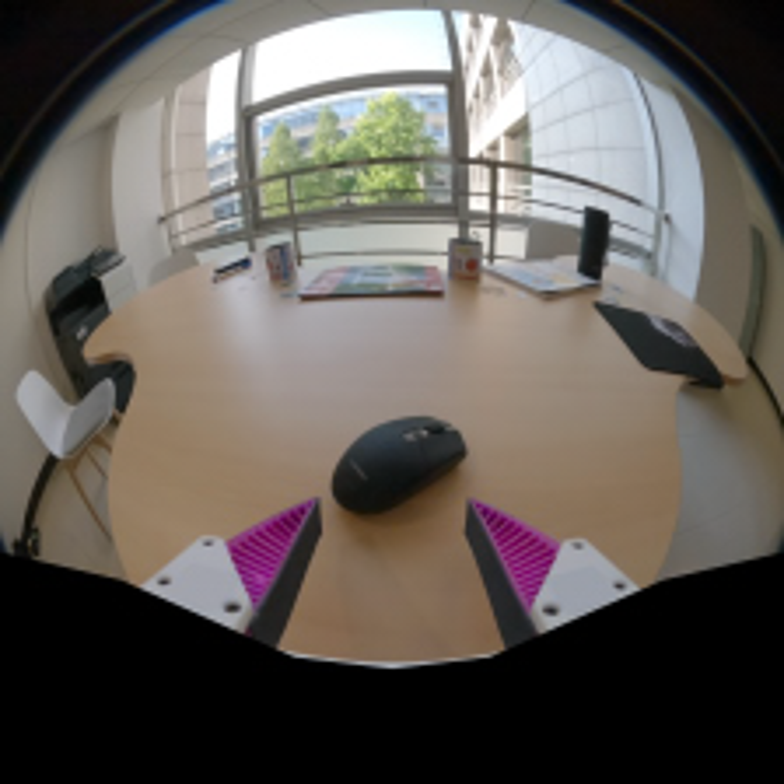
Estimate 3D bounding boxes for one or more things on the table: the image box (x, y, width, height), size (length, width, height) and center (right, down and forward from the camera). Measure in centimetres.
1. black computer mouse: [332, 416, 134, 98], [10.0, 5.2, 3.7], [0.5, 5.5, 22.3] cm

